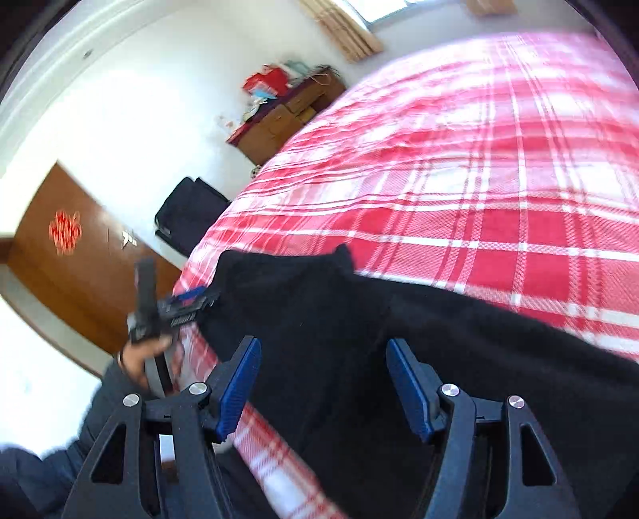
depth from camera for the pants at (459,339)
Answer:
About 0.111 m
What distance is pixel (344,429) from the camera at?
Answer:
About 0.132 m
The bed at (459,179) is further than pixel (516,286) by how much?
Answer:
About 0.083 m
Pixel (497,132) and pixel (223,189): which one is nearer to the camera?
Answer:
Pixel (497,132)
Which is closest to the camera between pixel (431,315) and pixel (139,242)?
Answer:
Pixel (431,315)
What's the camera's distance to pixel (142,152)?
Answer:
About 1.524 m
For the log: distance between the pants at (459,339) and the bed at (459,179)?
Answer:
About 0.162 m
